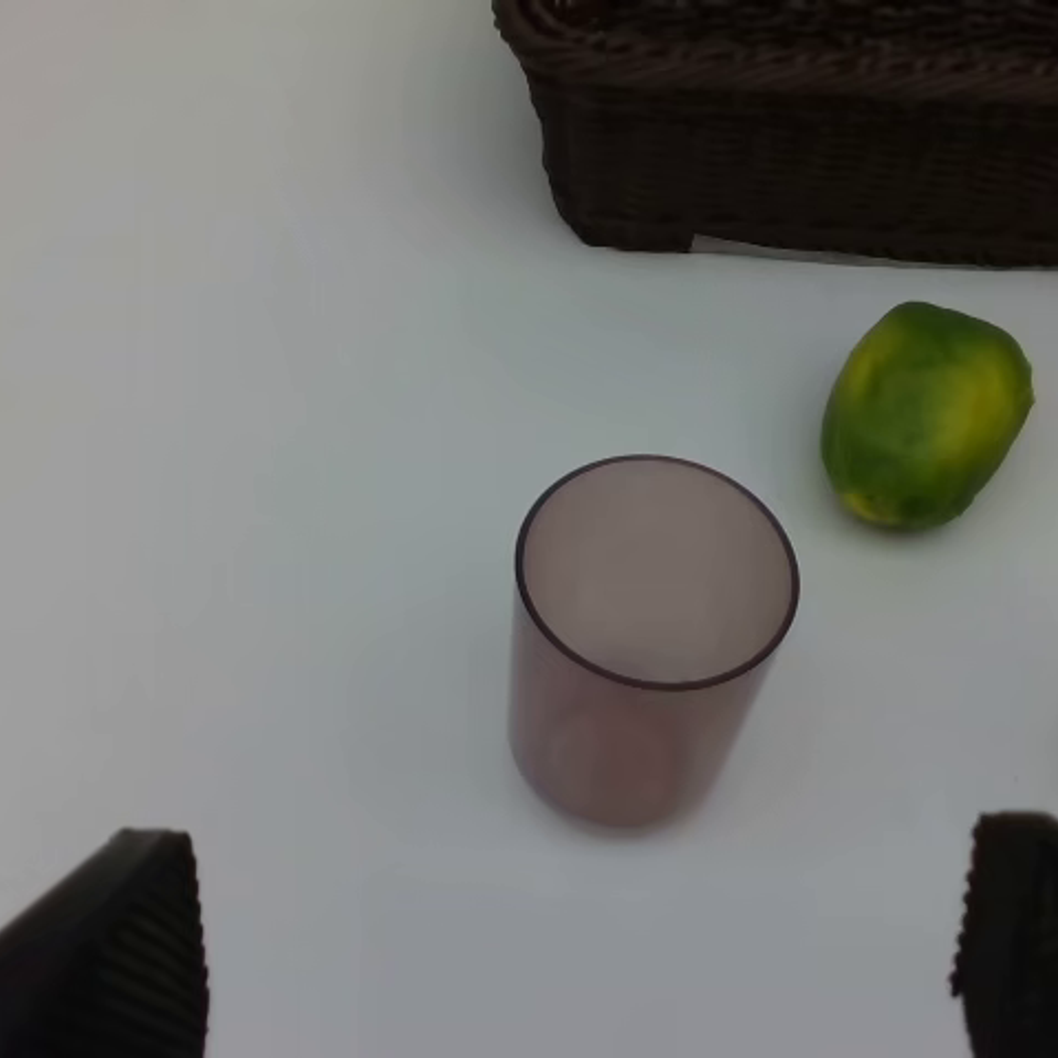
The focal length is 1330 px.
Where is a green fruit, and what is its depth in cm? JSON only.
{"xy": [924, 413], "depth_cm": 42.8}
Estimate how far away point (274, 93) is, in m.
0.577
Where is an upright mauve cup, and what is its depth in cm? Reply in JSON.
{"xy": [653, 638], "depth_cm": 38.6}
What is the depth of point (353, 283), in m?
0.516
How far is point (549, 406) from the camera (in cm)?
48.8
